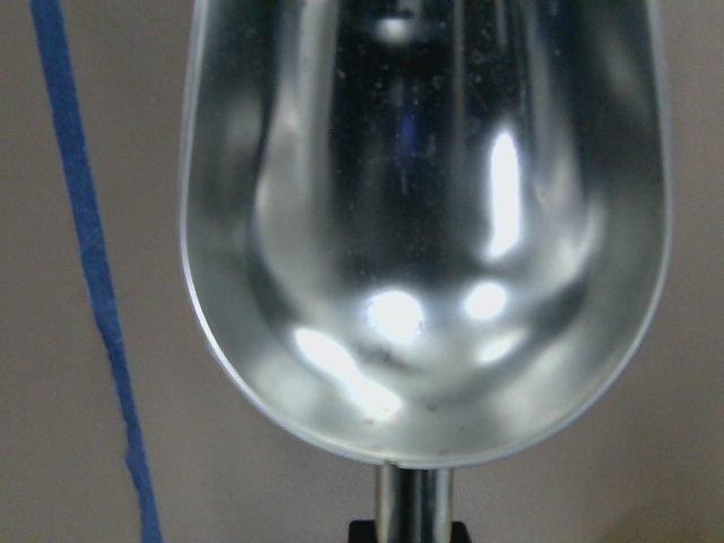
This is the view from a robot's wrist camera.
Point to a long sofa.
I don't see any long sofa in this image.
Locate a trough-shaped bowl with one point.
(x=425, y=225)
